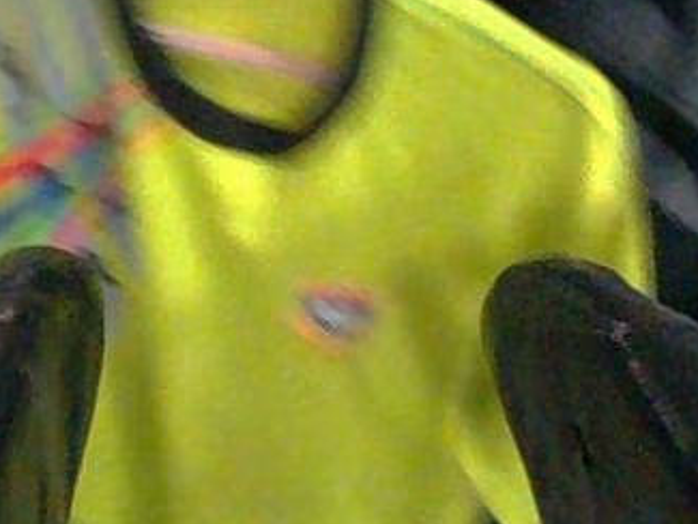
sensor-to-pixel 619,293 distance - 3 inches
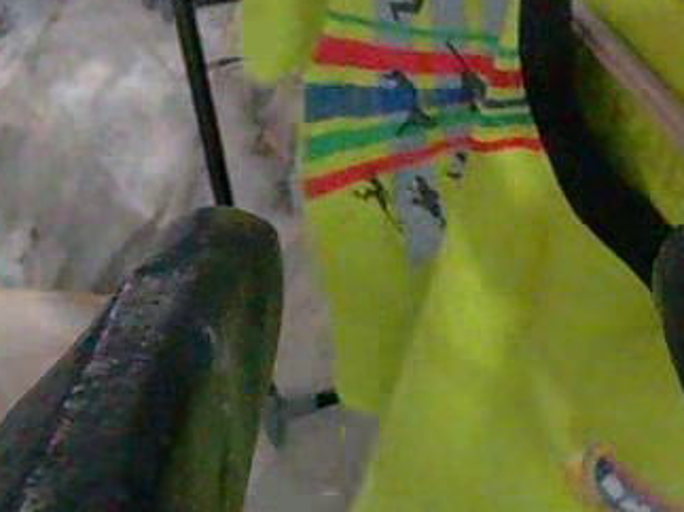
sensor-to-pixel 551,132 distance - 9 inches
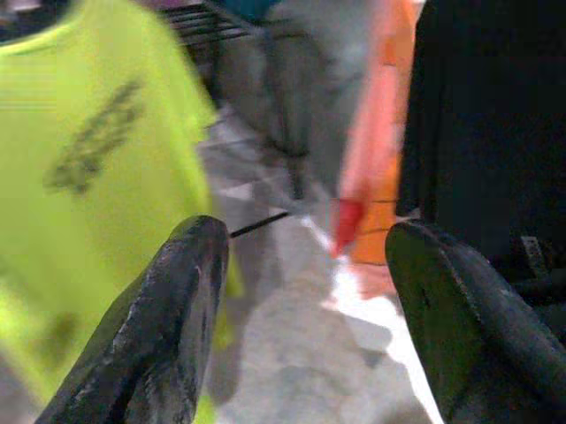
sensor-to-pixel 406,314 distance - 3 inches
